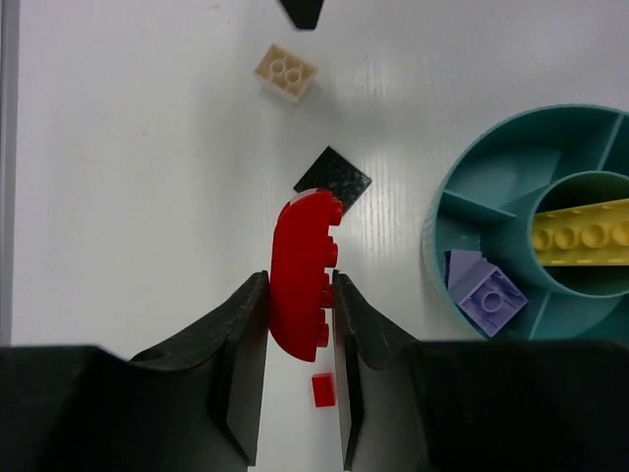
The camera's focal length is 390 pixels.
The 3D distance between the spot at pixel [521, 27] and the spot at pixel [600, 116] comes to 14.1 cm.
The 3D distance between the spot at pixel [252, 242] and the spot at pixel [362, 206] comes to 9.9 cm.
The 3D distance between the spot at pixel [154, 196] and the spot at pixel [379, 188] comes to 20.4 cm.
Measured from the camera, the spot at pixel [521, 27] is 31.0 cm away.
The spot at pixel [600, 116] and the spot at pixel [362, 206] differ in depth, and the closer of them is the spot at pixel [600, 116].
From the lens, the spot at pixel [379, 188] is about 32.0 cm away.
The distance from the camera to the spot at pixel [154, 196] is 35.3 cm.
